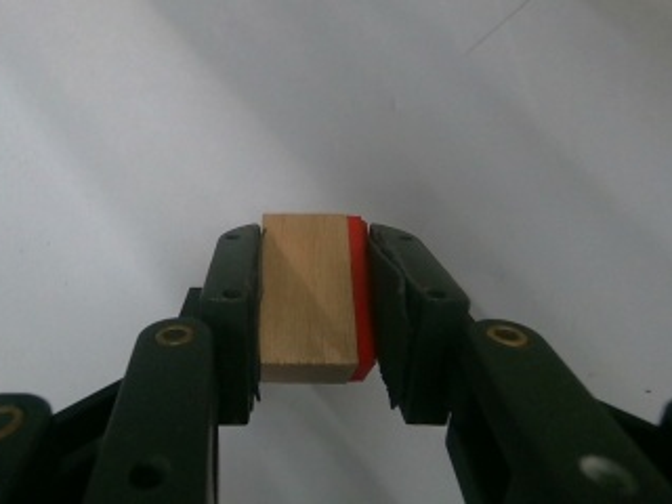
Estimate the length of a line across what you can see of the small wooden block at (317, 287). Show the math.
True span ≈ 3.2 cm
Endpoints: (317, 215), (317, 383)
Span in pixels = 383 - 215 = 168 px
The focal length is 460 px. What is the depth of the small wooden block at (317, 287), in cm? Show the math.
Distance = focal length · true span / span in pixels = 460 · 3.2 / 168 = 8.8 cm
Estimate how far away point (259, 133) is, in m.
0.139
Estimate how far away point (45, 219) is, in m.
0.136
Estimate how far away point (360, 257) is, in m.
0.088
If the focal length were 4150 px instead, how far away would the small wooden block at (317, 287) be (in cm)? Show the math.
Distance = focal length · true span / span in pixels = 4150 · 3.2 / 168 = 79.0 cm
